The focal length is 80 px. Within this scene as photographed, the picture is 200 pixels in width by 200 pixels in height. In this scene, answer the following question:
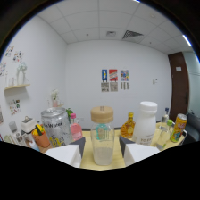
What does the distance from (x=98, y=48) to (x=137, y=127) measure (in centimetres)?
212.6

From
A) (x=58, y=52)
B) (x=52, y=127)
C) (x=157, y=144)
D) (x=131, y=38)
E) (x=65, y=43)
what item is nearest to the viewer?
(x=52, y=127)

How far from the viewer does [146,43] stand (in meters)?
1.47

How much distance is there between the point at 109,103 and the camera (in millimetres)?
1993

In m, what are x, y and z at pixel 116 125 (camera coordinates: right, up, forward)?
(0.469, -0.711, 2.117)

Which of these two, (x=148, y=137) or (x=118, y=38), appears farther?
(x=118, y=38)

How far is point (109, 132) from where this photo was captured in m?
0.12

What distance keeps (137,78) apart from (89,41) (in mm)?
1647

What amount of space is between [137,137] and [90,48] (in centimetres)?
217.2

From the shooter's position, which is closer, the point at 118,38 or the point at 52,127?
the point at 52,127

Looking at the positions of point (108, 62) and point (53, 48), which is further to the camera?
point (108, 62)

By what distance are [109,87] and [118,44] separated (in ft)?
4.12

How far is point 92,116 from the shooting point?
12.4 centimetres

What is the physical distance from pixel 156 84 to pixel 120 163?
8.225 feet

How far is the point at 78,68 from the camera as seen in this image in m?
1.82

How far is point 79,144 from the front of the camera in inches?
3.96

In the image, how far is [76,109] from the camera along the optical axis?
6.634 ft

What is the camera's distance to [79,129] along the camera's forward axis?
0.24m

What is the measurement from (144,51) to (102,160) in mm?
2623

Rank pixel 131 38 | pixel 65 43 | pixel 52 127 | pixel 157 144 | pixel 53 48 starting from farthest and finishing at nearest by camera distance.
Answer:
pixel 65 43, pixel 131 38, pixel 53 48, pixel 157 144, pixel 52 127

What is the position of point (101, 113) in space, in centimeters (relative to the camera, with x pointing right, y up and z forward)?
(0.2, -2.0, 11.7)

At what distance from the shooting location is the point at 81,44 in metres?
1.69

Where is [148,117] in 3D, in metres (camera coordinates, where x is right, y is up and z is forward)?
(0.092, -0.032, 0.125)
